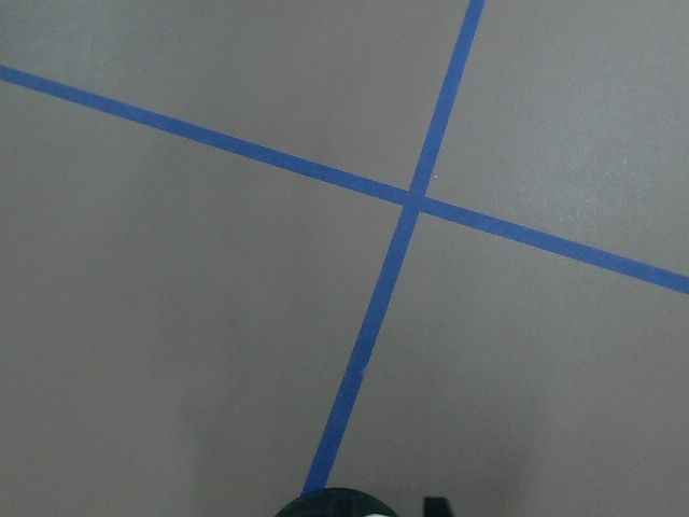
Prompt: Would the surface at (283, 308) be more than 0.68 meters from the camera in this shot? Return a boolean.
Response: False

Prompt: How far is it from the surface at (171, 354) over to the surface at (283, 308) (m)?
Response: 0.064 meters

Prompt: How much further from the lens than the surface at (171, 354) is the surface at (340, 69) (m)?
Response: 0.056 meters

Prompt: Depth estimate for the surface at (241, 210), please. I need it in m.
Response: 0.292 meters

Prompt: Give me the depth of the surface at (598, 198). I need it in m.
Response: 0.291 meters

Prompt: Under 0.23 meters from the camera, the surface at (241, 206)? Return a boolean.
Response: False

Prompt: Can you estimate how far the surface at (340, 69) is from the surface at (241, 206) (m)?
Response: 0.113 meters

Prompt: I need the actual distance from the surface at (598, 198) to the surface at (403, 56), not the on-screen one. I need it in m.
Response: 0.151 meters

